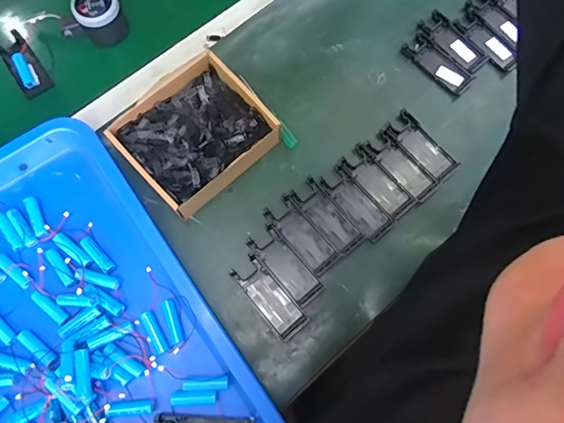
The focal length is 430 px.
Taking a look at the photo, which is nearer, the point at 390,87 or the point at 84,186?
the point at 84,186

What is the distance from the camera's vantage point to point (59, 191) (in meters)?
0.53

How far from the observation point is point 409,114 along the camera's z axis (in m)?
0.57

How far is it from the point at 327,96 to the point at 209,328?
334 mm

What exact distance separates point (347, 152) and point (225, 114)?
162 millimetres

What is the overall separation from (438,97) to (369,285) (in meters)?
0.28

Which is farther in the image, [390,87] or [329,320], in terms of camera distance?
[390,87]

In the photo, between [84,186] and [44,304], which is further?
[84,186]

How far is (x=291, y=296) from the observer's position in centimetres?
50.7

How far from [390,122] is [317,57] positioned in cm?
13.4

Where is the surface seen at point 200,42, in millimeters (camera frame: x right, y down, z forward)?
(-112, -233, 598)

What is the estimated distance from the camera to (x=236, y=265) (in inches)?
20.37

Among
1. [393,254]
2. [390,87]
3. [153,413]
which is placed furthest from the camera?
[390,87]

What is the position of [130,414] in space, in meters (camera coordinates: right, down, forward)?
(-0.159, 0.214, 0.457)

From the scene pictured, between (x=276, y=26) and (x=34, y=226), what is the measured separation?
407mm

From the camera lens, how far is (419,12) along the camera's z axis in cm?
61.9

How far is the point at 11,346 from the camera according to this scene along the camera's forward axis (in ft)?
1.56

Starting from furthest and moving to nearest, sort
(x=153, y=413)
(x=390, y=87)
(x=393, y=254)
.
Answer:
(x=390, y=87)
(x=393, y=254)
(x=153, y=413)

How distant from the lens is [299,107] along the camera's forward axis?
0.57 meters

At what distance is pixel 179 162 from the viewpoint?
51.3cm

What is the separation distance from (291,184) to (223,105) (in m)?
0.13

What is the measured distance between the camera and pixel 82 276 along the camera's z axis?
49.1cm

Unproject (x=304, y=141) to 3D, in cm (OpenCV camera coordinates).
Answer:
(2.9, -9.0, 56.0)
